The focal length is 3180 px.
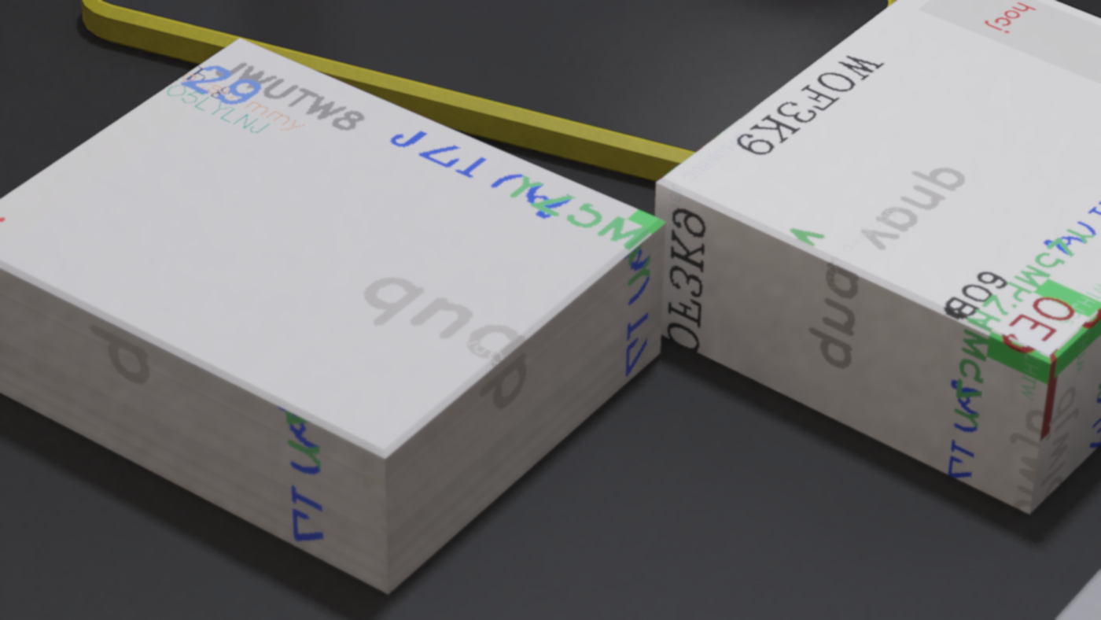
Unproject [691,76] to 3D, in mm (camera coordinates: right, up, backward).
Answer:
(25, 41, -565)

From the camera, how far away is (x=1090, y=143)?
51.0 centimetres

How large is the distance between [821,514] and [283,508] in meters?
0.082

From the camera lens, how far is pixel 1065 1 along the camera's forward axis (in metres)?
0.602

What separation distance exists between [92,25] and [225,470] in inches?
5.35

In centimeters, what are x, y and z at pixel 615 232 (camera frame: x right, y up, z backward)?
(1.0, 1.2, -49.5)

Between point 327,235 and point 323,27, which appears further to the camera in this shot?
point 323,27

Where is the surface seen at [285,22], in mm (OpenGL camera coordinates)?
(-48, 52, -577)

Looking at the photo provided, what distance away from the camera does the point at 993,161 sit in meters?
0.506

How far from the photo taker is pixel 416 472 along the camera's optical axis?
1.515 feet

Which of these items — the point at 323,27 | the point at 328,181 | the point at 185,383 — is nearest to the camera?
the point at 185,383

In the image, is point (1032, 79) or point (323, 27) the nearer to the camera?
point (1032, 79)

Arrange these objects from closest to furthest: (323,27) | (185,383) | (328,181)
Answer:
(185,383) → (328,181) → (323,27)

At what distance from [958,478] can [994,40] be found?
8.4 centimetres

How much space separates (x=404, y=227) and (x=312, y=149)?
26mm

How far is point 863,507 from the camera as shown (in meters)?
0.487

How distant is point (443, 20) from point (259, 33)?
34mm

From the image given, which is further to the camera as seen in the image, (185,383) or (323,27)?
(323,27)

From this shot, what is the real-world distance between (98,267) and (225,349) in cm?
2.9

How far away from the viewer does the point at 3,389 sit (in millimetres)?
503

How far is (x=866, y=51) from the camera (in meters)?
0.530

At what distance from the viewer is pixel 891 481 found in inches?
19.35

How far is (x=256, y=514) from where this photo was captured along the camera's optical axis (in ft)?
1.571
